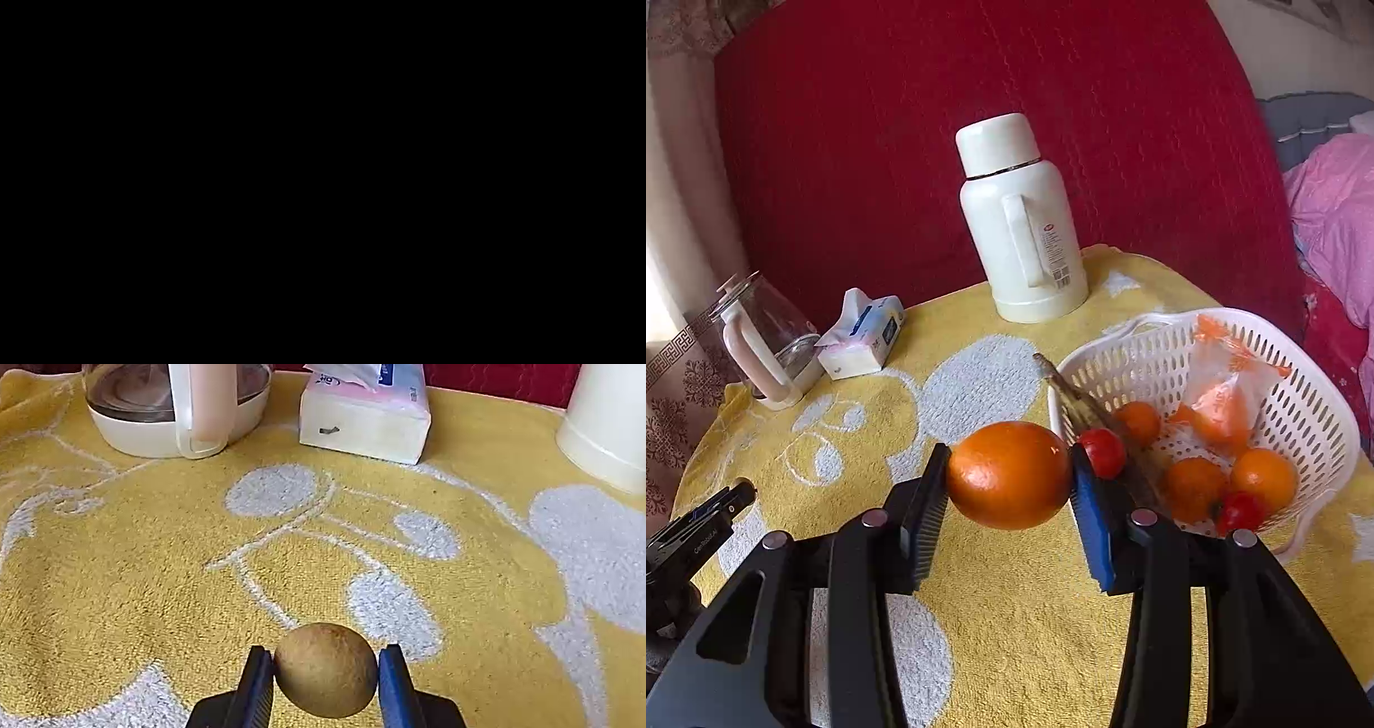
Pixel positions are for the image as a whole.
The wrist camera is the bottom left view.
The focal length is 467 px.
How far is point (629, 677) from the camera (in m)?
0.20
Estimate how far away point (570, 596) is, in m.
0.24
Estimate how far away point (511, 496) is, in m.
0.32
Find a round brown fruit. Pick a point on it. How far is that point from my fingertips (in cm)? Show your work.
Where the fingertips would meet: pixel (324, 660), depth ≈ 13.1 cm
Round brown fruit: pixel (325, 669), depth ≈ 11.7 cm
Ahead = object depth − fingertip depth = 11.7 − 13.1 = -1.4 cm
Right of the fingertips ≈ 0.0 cm
Down from the fingertips ≈ -0.1 cm
Total distance = √(ahead² + right² + down²) = √((-1.4)² + 0.0² + (-0.1)²) = 1.4 cm
